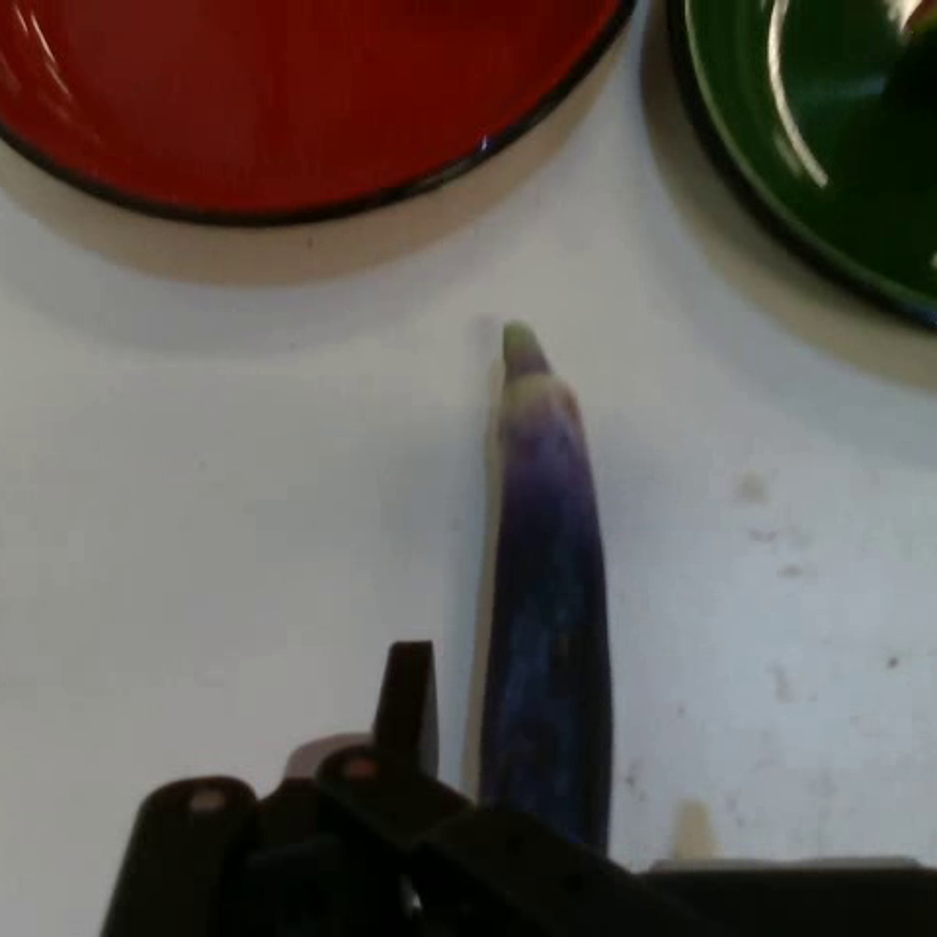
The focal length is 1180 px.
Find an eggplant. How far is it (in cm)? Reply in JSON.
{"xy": [545, 625], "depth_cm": 31.2}
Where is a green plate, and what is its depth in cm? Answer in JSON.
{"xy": [826, 198], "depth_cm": 37.1}
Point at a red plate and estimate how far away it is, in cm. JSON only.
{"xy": [141, 157], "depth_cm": 39.6}
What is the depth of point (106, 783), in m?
0.345
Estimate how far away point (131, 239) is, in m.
0.394
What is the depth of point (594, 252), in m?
0.377
